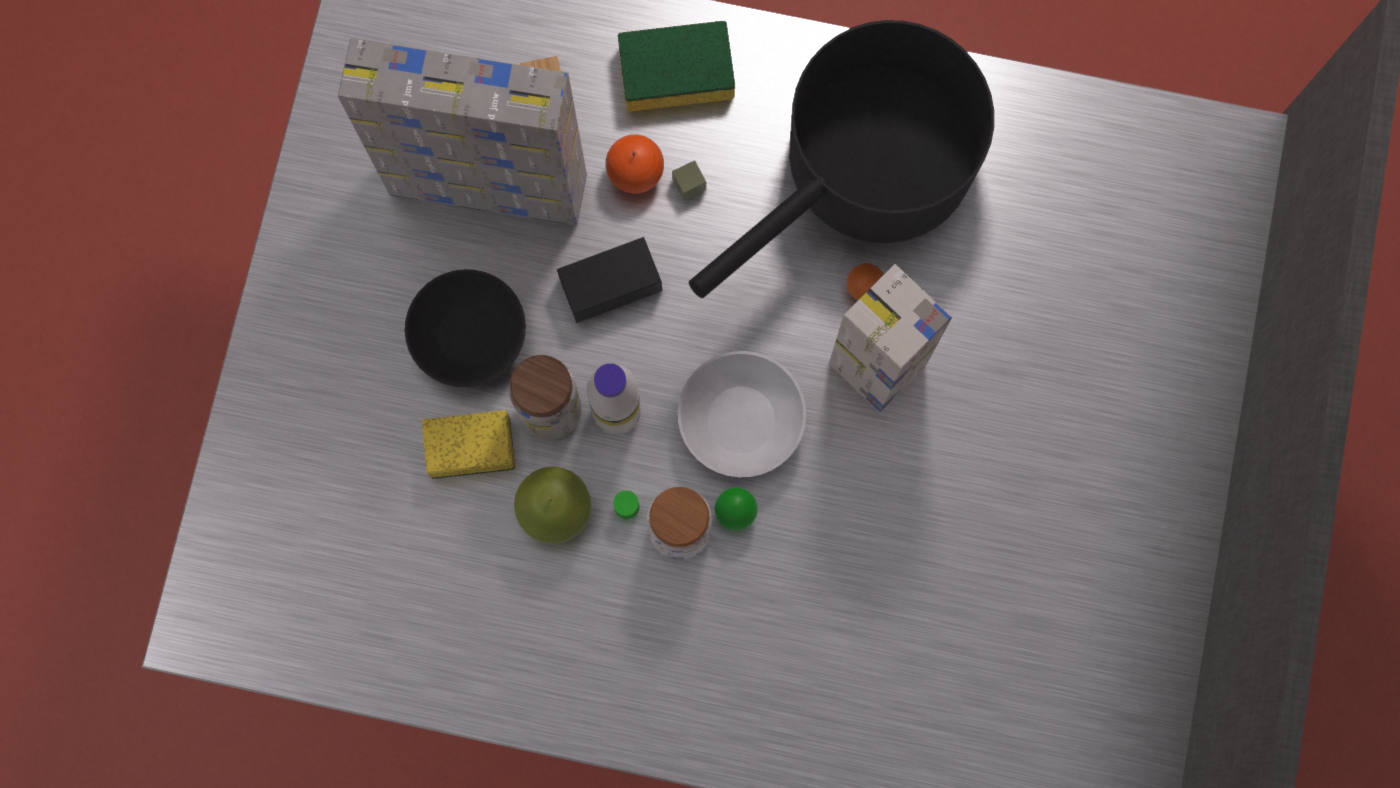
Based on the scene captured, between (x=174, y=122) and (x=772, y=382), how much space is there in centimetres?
118.2

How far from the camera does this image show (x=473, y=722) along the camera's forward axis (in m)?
1.875

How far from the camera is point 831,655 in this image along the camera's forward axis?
1888 mm

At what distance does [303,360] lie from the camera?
1.948 m

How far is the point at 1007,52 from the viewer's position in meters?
2.722

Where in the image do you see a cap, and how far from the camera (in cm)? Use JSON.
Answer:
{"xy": [626, 504], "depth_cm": 189.1}

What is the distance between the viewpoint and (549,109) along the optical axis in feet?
5.558

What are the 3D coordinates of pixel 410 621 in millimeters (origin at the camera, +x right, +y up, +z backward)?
(-287, -225, -1895)

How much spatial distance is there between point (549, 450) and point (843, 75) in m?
0.500

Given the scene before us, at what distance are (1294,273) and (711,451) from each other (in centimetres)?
59.1

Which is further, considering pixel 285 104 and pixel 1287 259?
pixel 285 104

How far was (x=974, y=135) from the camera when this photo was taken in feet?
6.472

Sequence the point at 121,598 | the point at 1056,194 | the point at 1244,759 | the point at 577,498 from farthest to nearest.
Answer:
1. the point at 121,598
2. the point at 1056,194
3. the point at 577,498
4. the point at 1244,759

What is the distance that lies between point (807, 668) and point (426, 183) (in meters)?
0.614

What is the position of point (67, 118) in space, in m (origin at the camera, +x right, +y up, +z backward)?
(-0.893, 0.389, -2.702)

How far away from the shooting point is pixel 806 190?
1861mm

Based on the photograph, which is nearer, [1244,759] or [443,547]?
[1244,759]

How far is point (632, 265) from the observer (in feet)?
6.326
